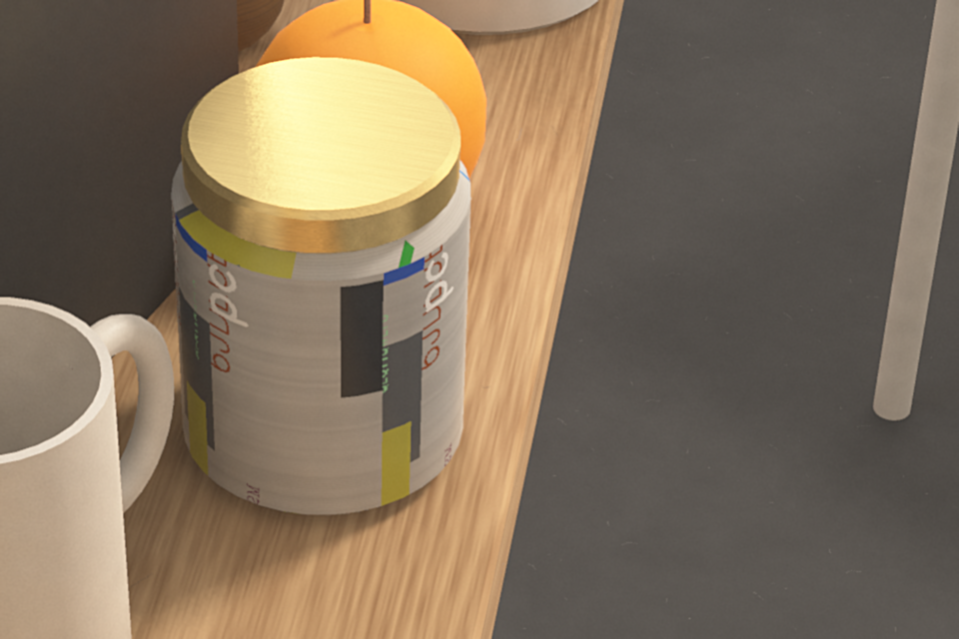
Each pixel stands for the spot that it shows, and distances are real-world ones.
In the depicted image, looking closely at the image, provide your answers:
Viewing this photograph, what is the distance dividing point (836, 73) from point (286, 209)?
1765mm

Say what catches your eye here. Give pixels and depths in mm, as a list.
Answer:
- jar (322, 285): 754 mm

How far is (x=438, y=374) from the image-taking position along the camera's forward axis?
79.6 cm

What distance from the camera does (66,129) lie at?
79.7 cm

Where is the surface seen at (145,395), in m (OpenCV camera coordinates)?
(-0.094, 0.021, 0.777)

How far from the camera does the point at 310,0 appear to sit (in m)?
1.034

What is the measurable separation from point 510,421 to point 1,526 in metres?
0.202

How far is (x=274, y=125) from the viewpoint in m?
0.774

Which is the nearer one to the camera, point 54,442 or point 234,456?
point 54,442

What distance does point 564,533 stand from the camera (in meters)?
1.986

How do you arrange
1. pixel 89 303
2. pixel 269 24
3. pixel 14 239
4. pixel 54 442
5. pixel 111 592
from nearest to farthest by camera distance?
pixel 54 442 → pixel 111 592 → pixel 14 239 → pixel 89 303 → pixel 269 24

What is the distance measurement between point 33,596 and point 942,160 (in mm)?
1318

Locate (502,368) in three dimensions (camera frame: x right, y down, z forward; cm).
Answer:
(0.7, 1.6, 87.0)

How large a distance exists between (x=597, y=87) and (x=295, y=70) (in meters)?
0.226

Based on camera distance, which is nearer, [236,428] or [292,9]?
[236,428]

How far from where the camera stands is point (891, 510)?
6.612ft

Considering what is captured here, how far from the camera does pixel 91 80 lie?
802 millimetres

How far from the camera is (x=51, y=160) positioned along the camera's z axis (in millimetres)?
794
